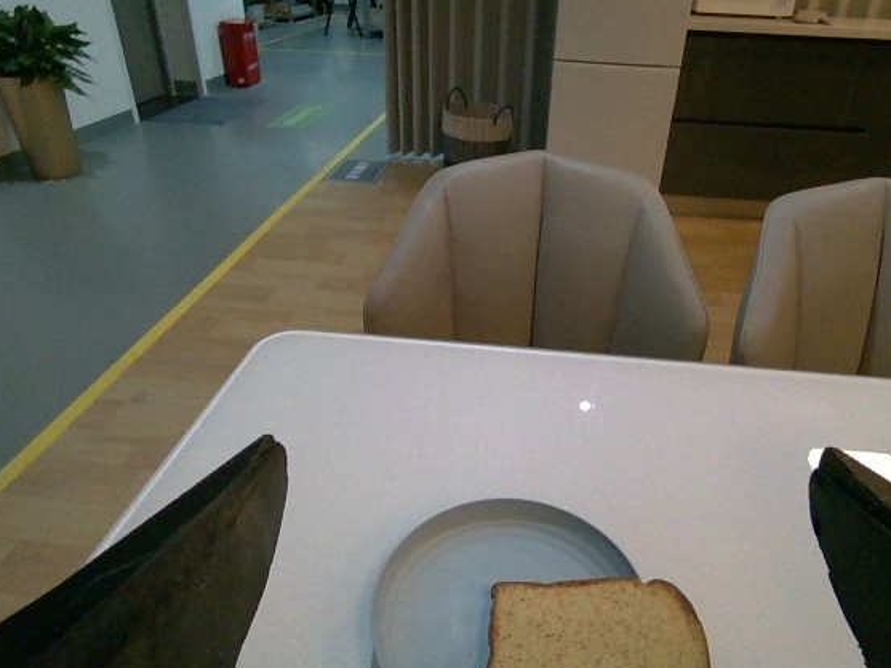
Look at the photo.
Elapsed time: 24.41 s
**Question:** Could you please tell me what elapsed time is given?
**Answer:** The elapsed time is 24.41 s.

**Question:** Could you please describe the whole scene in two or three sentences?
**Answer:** A pale table holds a round plate with a slice of bread, and two dark gripper fingers reach in from the left and right. Two padded chairs stand on the far side of the table on a wood-look floor. Behind them are cabinets, a curtain, a basket, and a grey-floored area with a yellow line and a potted plant.

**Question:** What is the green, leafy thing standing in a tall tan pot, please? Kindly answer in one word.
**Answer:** Plant

**Question:** What planar nudge makes the fingers point straight at the plate at <442, 577>?
**Answer:** Left 1.7 inches / down 13.6 inches.

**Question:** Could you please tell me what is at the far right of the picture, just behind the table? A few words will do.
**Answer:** A padded chair

